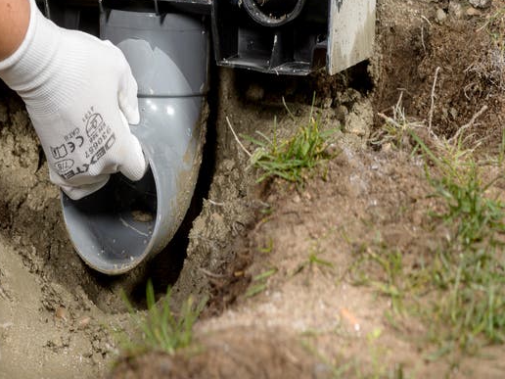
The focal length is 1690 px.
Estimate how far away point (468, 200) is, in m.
1.122
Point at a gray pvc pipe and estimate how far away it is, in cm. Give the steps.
Pixel: (161, 139)
Edge pixels: (116, 274), (179, 16)
Apparent size = √((179 − 116)² + (274 − 16)²) = 266 px
True size ≈ 21.2 cm
Distance from the camera = focal length × true size / apparent size = 1690 × 21.2 / 266 = 134.7 cm
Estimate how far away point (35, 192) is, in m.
1.413
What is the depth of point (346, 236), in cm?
112.1
